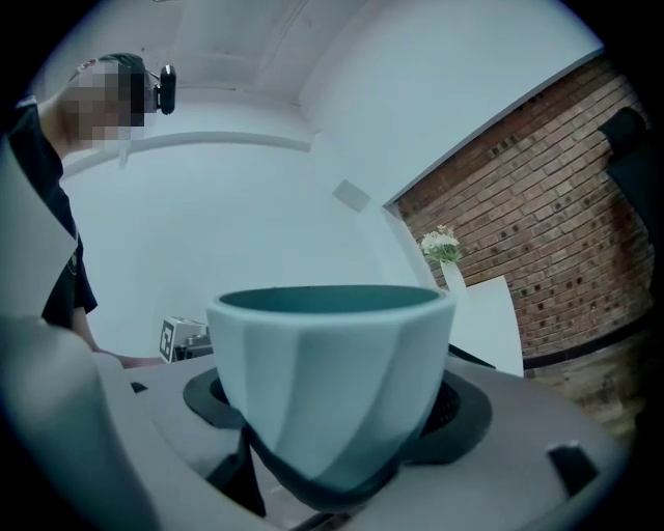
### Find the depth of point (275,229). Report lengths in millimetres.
about 686 mm

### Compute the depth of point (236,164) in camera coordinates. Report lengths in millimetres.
about 696 mm

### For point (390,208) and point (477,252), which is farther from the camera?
point (390,208)

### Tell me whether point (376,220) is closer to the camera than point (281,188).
no

